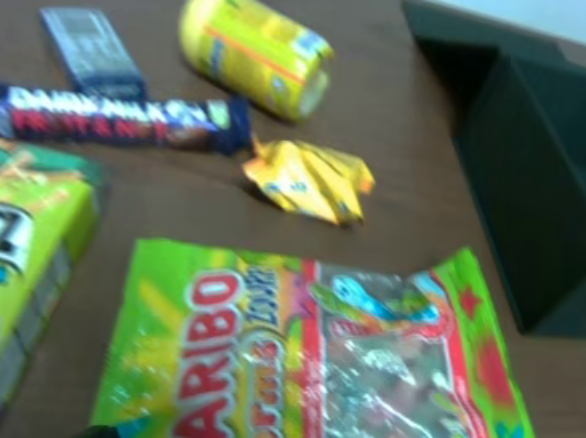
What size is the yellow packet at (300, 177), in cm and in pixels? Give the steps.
Actual span ≈ 6.3 cm
Endpoints: (246, 164), (359, 193)
Span in the image = √((359 − 246)² + (193 − 164)²) = 117 px
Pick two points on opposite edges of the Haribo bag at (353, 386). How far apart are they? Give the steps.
Actual span ≈ 18.1 cm
Endpoints: (99, 402), (508, 377)
Span in the image = √((508 − 99)² + (402 − 377)²) = 410 px
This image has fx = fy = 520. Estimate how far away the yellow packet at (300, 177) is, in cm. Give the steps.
Depth = focal length × actual span / span in the image = 520 × 6.3 / 117 = 28.0 cm
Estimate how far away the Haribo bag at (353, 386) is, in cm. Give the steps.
Depth = focal length × actual span / span in the image = 520 × 18.1 / 410 = 23.0 cm
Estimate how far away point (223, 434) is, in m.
0.20
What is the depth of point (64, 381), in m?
0.21
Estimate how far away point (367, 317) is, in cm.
25.8
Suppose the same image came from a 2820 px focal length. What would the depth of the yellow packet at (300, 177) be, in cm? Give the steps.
Depth = focal length × actual span / span in the image = 2820 × 6.3 / 117 = 151.8 cm
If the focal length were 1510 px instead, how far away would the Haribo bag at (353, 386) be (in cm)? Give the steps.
Depth = focal length × actual span / span in the image = 1510 × 18.1 / 410 = 66.7 cm
